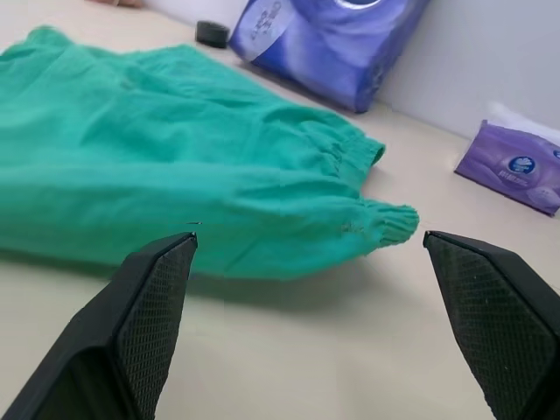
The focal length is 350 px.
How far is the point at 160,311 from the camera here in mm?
75

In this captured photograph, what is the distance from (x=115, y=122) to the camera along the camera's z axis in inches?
8.62

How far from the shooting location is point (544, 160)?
383 millimetres

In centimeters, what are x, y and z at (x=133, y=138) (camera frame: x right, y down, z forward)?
(-9.1, -4.5, 22.0)

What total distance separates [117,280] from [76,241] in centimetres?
9.2

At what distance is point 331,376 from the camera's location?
0.147 m

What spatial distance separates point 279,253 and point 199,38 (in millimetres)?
551

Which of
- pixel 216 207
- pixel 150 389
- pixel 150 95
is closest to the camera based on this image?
pixel 150 389

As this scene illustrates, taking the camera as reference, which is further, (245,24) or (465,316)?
(245,24)

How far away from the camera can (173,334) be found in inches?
3.32

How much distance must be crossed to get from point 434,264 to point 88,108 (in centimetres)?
22.8

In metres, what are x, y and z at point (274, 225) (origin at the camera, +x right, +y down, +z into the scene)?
(-0.001, 0.007, 0.151)

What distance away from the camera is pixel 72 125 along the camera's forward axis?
0.221 metres

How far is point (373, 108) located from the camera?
1.855ft

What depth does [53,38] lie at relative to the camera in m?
0.298

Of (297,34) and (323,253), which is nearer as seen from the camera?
(323,253)

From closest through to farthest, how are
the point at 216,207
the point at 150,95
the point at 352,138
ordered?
the point at 216,207, the point at 150,95, the point at 352,138

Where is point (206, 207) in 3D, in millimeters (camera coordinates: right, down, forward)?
(-29, -1, 146)

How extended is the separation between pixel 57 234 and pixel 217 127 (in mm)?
129

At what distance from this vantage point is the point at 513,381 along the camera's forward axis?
6.5 cm

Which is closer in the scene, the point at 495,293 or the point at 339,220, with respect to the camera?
the point at 495,293

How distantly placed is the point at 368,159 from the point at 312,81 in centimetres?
21.4

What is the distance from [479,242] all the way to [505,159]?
15.22 inches
